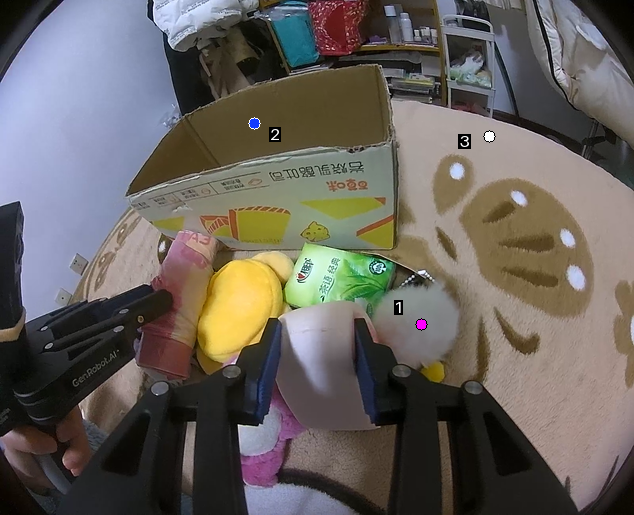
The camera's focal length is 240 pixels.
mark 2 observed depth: 26 cm
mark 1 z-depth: 13 cm
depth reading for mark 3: 25 cm
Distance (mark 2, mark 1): 28 cm
